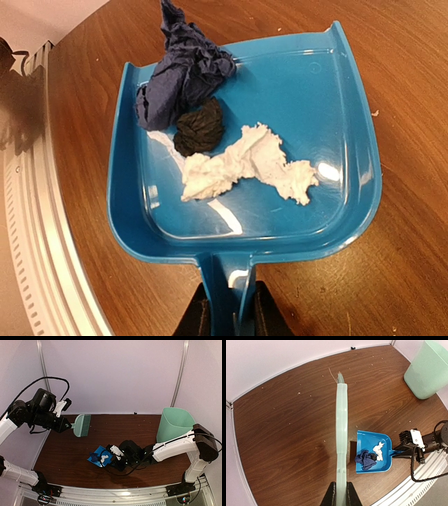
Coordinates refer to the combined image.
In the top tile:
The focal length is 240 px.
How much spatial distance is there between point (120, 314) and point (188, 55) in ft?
0.633

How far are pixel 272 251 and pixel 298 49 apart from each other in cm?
9.7

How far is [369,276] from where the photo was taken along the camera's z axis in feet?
0.412

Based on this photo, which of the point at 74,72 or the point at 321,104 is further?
the point at 74,72

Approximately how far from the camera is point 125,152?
11.3 centimetres

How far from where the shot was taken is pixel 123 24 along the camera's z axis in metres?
0.296

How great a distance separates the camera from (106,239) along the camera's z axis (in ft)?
0.589

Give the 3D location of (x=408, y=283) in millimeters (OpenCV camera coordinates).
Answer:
(123, 79, 115)

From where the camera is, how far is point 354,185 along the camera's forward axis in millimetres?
87

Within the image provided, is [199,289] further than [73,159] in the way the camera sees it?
No

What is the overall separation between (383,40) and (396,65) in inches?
1.38

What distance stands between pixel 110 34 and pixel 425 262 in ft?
1.496

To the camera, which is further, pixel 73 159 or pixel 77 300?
pixel 73 159

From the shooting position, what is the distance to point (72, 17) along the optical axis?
0.357 meters

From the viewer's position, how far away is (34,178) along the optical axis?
0.230 metres

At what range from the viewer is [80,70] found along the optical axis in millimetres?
282

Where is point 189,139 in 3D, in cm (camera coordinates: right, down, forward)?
(-1.7, -1.2, 10.6)
